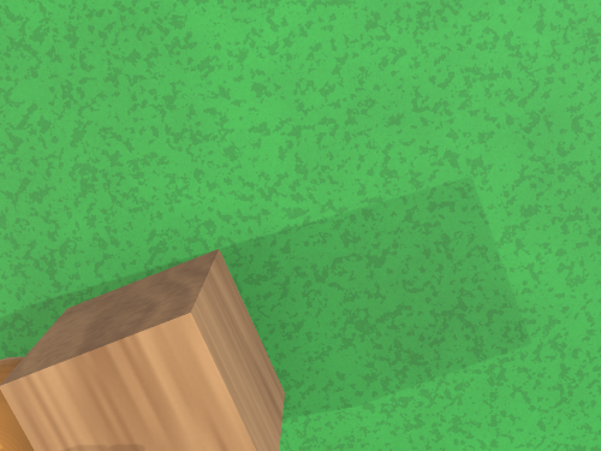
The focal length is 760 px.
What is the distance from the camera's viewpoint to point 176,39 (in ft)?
0.701

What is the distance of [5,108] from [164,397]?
9.8cm

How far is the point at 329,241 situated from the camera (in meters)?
0.228

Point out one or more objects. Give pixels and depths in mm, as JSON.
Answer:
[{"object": "cube", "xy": [152, 392], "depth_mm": 186}]

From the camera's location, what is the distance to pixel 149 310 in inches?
7.70

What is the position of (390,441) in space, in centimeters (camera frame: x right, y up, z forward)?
(2.9, -7.0, 24.5)

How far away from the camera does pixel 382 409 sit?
24.2cm

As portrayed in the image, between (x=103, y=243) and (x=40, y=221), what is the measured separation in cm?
2.0

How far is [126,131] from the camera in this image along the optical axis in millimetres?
221

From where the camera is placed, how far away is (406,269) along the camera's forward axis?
0.230 metres

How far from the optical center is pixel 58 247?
23.1 centimetres

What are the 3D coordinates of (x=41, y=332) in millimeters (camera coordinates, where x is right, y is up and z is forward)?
(-81, -33, 238)

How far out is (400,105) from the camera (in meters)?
0.217
